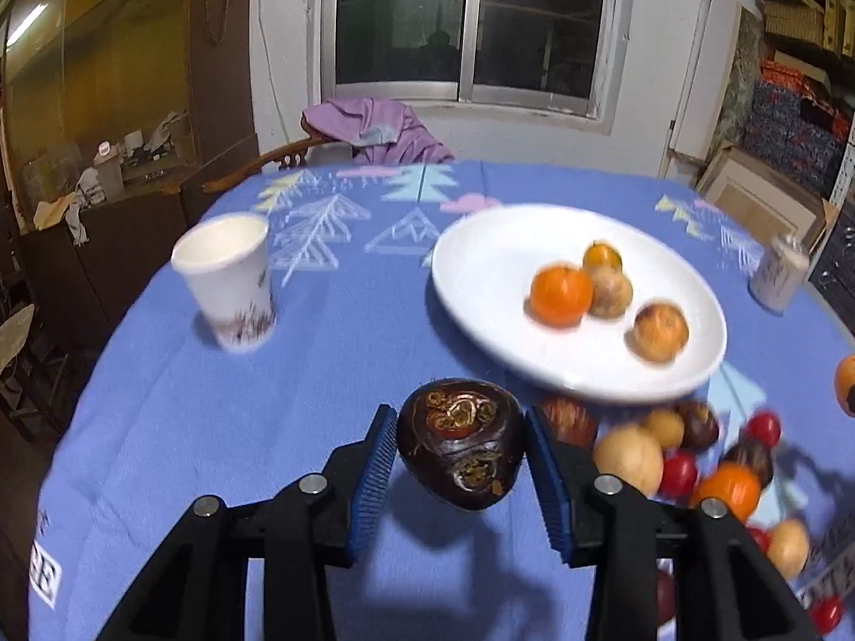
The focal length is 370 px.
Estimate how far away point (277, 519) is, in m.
0.061
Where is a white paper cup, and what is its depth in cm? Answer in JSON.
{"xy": [227, 284], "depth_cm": 20.0}
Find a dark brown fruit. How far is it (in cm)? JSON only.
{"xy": [460, 443], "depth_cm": 10.4}
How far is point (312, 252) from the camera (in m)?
0.345
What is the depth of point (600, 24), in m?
1.014
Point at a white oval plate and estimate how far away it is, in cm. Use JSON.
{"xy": [501, 284], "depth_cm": 31.1}
